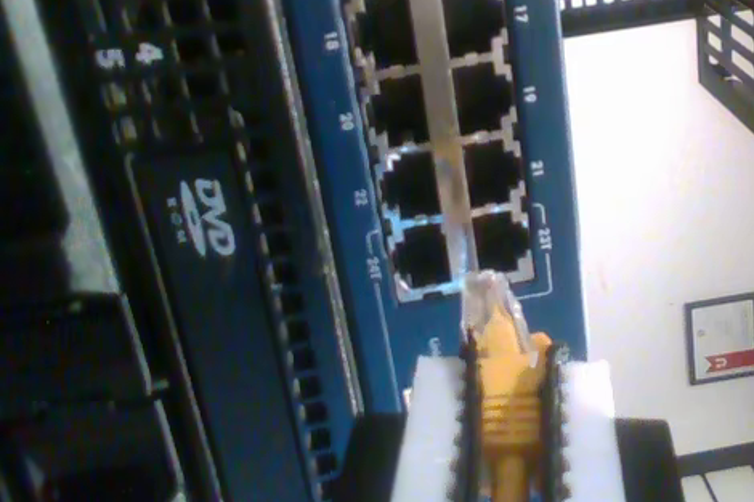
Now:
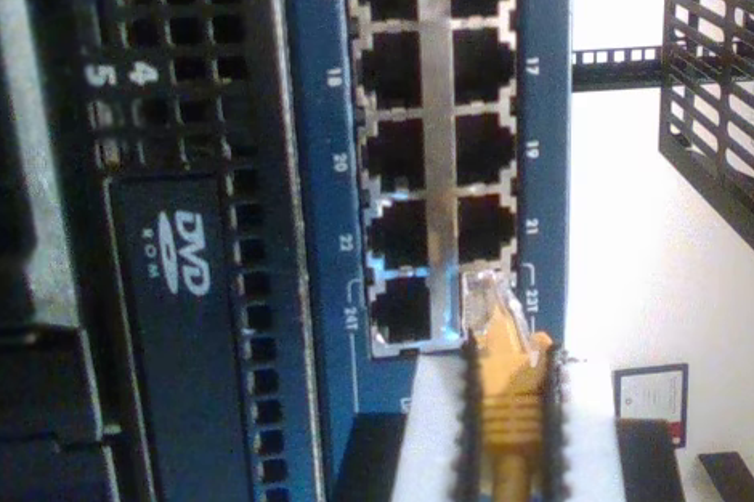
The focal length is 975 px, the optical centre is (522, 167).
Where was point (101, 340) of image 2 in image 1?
[142, 304]
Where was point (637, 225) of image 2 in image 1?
[697, 159]
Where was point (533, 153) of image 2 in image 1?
[530, 97]
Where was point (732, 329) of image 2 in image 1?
out of view
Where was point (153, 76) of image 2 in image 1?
[158, 55]
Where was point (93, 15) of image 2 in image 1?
[96, 3]
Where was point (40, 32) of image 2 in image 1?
[49, 24]
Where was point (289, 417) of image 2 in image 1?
[323, 363]
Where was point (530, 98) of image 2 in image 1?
[522, 45]
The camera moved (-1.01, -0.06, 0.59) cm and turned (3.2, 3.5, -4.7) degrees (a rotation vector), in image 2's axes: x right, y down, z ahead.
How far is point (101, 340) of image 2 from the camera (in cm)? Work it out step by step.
In image 1: (142, 304)
Lens distortion: small
Corrected for the turn = (142, 304) rotated by (-3.2, -3.5, 4.7) degrees = (55, 329)
Disparity in x = 55 − 101 = -46 px
Pixels from centre = 55 − 522 = -467 px
Depth = (focal length × move right − pixels from centre × move ahead) / disparity = (975 × (-1.01) − (-467) × 0.59) / (-46) = (-984.75 − (-275.53)) / (-46) = -709.22 / (-46) = 15.4 cm
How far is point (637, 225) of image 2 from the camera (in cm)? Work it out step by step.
In image 1: (697, 159)
Lens distortion: small
Corrected for the turn = (697, 159) rotated by (-3.2, -3.5, 4.7) degrees = (634, 225)
Disparity in x = 634 − 637 = -3 px, too small to triangulate
Depth by eye ≈ 287.7 cm
